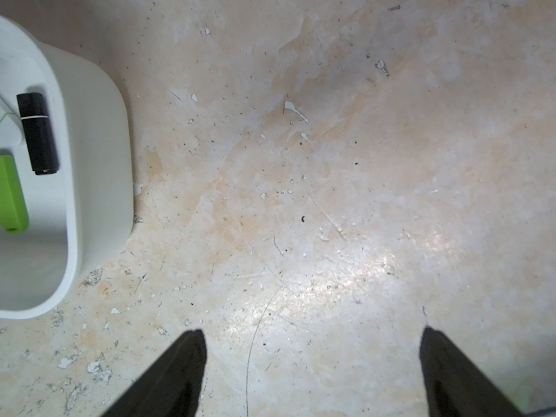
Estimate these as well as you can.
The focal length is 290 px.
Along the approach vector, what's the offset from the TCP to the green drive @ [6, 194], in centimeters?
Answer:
Roughly 13.6 cm.
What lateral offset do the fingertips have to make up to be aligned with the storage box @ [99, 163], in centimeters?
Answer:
Maybe 12.5 cm to the left.
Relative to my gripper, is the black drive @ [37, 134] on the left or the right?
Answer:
left
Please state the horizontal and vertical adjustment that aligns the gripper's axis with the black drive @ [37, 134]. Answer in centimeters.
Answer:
Shift 19.7 cm to the left and 2.3 cm up.
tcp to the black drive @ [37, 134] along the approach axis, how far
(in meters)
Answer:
0.144 m in the pointing direction.
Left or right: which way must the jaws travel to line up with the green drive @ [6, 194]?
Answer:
Looks like left.
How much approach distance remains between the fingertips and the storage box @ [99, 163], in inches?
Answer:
Something like 4.0 in.
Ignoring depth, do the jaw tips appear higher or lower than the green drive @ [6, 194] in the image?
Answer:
In the image, the jaw tips appear lower than the green drive @ [6, 194].
